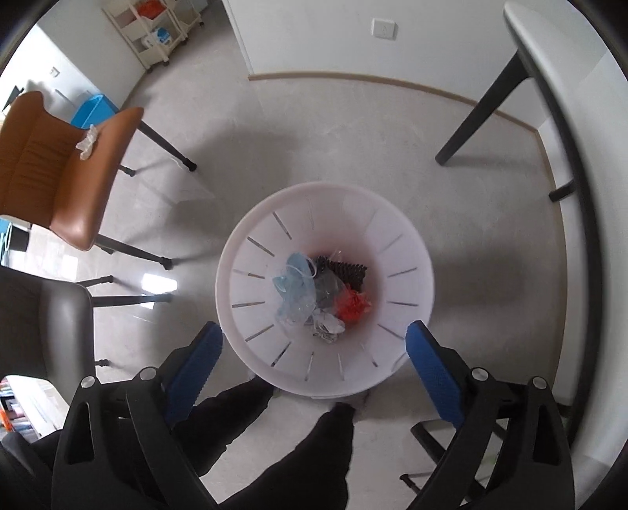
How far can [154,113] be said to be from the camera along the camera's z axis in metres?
1.04

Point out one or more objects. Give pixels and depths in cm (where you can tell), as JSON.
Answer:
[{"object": "red scrap", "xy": [353, 306]}, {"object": "white bin", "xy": [251, 235], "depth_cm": 35.1}, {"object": "pale blue mask", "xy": [294, 290]}]

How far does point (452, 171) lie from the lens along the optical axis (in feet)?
2.78

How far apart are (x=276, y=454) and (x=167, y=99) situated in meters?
1.95

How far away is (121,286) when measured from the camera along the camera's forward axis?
2.885ft

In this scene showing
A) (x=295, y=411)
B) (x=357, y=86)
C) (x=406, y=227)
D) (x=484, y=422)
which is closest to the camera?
(x=484, y=422)

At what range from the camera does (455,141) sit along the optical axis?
65.9 centimetres

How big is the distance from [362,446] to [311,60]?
1678 millimetres

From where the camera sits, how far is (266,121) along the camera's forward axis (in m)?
0.94

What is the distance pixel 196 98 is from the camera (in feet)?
3.33

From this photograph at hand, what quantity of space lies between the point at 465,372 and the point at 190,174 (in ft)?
3.70

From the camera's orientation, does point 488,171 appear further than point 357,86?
No

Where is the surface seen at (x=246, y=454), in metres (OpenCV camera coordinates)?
(-0.276, 0.808, 0.727)

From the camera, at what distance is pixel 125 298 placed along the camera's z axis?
0.61 meters

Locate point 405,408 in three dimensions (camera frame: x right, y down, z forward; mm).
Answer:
(336, 548, 715)

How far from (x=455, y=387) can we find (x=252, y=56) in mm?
1342

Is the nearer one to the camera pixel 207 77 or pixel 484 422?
pixel 484 422

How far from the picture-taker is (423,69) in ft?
2.61
